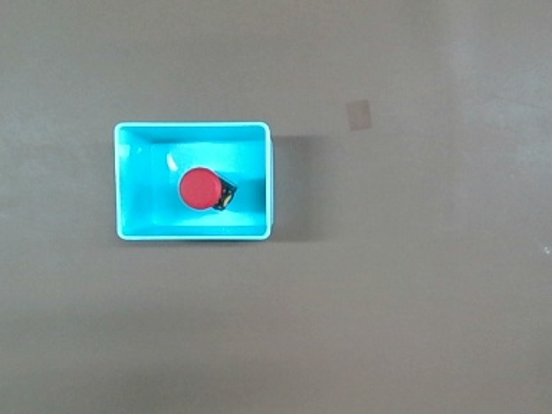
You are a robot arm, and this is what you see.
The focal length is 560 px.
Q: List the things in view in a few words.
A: blue bin, round red object, small dark item, brownish square patch
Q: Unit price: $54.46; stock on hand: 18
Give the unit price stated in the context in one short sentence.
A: The unit price is $54.46.
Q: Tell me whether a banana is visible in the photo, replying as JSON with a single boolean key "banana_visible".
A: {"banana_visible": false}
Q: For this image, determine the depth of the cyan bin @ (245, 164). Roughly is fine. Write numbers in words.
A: sixty centimetres
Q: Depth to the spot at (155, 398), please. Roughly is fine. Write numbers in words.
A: sixty-one centimetres
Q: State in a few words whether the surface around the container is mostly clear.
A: Yes, mostly clear
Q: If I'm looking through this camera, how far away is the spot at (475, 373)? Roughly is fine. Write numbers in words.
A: fifty-seven centimetres
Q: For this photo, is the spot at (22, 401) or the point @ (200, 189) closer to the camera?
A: the point @ (200, 189)
